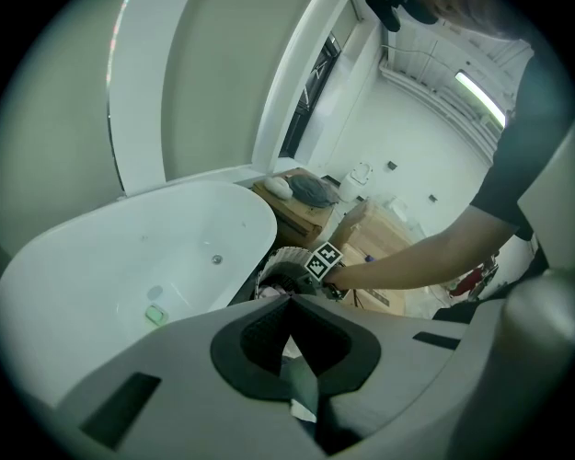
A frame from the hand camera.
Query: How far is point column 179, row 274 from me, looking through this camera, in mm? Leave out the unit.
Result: 708
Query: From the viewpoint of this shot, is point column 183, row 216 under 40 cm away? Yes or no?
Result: No
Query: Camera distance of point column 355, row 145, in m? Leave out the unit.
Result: 2.709
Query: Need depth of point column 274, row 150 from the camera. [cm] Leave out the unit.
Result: 114.6
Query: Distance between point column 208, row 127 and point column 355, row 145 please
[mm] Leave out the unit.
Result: 3141
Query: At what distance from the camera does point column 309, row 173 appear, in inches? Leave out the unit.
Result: 52.3
